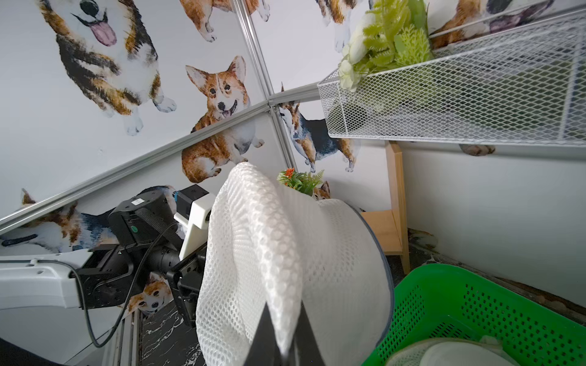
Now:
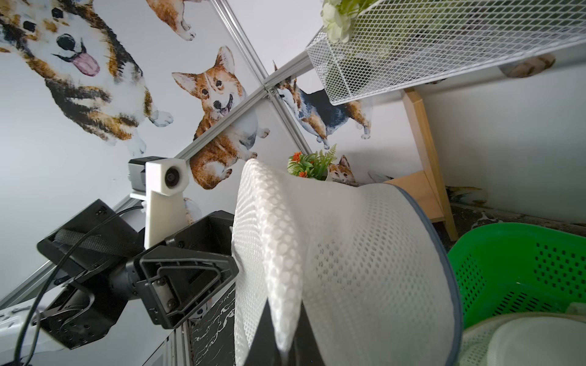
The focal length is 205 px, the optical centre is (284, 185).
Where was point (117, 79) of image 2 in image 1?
[131, 55]
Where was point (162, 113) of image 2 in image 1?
[167, 100]
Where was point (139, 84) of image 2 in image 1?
[152, 67]
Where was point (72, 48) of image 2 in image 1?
[94, 15]
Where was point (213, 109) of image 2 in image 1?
[217, 108]
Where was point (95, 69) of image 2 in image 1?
[112, 40]
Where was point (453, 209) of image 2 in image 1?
[410, 248]
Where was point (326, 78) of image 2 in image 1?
[330, 114]
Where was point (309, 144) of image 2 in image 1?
[297, 163]
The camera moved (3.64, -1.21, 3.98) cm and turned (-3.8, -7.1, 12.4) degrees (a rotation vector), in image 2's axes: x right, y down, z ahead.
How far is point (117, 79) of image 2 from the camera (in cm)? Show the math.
Same point in image 1: (131, 55)
Lens distortion: small, but non-square pixels can throw off triangulation
Depth by eye ≈ 55.1 cm
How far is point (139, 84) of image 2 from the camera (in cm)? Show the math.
Same point in image 1: (152, 67)
Lens distortion: small, but non-square pixels can throw off triangulation
Depth by eye ≈ 57.7 cm
